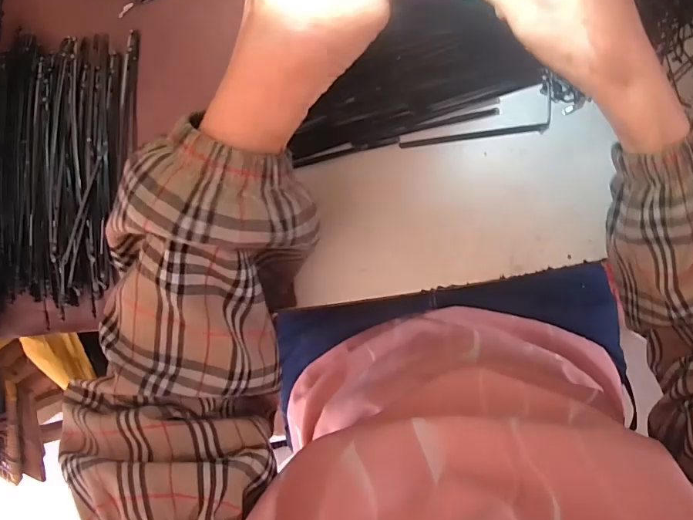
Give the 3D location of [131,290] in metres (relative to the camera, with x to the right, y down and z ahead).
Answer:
(-0.113, 0.017, 0.228)

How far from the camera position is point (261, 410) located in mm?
321

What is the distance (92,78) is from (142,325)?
234 mm

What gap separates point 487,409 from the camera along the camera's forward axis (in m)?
0.29

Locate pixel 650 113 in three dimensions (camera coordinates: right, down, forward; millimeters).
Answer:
(143, -69, 183)

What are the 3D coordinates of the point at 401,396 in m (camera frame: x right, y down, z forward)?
(0.038, 0.099, 0.333)

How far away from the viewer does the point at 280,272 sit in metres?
0.29

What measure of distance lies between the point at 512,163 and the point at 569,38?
12.2 centimetres

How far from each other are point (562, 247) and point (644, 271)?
2.90 inches

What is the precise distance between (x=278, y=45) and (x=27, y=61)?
1.033 feet

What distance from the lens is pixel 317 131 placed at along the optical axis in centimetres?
31.7

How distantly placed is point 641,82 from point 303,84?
0.16 metres

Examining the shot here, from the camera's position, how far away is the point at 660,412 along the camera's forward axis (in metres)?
0.24

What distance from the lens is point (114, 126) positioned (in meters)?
0.33

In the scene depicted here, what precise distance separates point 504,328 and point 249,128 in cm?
29.4

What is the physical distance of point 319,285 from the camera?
32.7 cm

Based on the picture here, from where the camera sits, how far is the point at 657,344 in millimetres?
274

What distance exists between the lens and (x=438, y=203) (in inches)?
12.07
